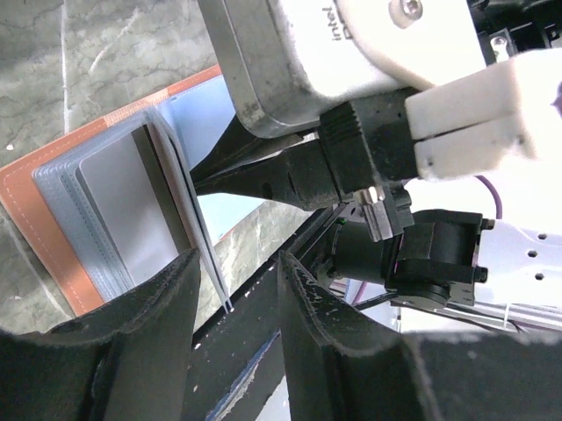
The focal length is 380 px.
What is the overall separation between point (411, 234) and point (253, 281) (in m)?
0.156

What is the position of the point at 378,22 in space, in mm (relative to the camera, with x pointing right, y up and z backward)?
(15, 30, -62)

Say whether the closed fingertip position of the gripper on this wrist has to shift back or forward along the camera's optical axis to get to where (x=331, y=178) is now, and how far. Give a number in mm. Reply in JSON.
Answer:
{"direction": "back", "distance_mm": 30}

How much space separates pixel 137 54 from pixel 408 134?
0.171 metres

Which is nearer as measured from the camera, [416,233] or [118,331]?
[118,331]

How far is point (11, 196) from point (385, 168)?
5.73 inches

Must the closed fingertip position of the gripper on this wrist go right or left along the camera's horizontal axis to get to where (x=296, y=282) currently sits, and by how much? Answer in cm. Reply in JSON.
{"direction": "right", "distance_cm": 2.1}

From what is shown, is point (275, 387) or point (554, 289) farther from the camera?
point (275, 387)

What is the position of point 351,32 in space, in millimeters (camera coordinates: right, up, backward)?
(11, 29, -61)

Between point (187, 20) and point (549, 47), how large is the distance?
0.177m

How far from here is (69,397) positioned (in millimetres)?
50

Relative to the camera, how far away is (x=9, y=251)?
0.473 ft

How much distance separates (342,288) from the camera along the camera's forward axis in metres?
0.464

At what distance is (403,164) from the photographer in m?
0.066

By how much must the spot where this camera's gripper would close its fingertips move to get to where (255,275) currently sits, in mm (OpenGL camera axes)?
(-5, -35, -163)

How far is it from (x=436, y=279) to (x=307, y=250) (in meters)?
0.116

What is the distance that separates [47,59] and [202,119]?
0.093 meters

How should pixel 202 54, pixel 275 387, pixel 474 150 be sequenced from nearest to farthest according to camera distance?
1. pixel 474 150
2. pixel 202 54
3. pixel 275 387

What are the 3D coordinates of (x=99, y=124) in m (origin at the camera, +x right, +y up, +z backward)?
(-0.086, 0.041, -0.173)

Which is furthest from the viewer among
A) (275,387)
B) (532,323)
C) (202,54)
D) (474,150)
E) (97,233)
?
(532,323)

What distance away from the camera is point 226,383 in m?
0.284

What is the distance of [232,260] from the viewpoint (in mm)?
279

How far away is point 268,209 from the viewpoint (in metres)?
0.315

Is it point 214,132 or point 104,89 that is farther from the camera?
point 214,132

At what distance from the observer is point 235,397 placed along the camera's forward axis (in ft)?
0.952

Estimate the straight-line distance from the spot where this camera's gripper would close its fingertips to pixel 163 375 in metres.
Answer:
0.065

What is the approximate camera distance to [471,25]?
0.073 meters
